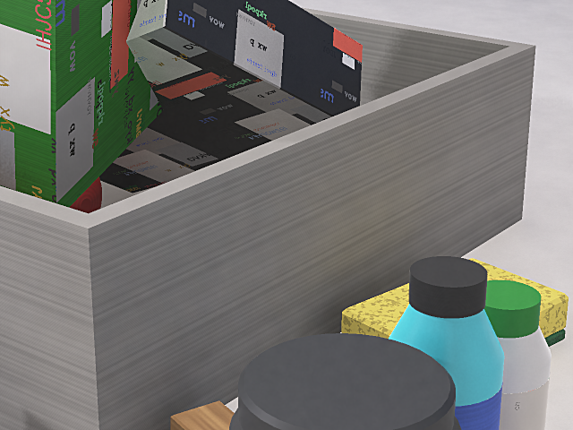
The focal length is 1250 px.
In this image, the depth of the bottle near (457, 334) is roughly 47.7 cm.
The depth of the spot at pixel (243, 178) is 58.4 cm.
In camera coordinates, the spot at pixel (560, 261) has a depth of 78.2 cm.
